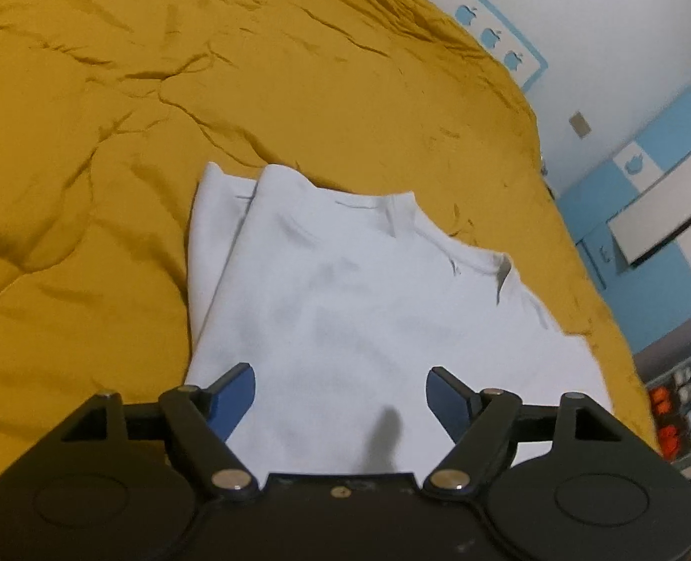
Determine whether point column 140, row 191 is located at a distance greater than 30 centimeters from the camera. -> no
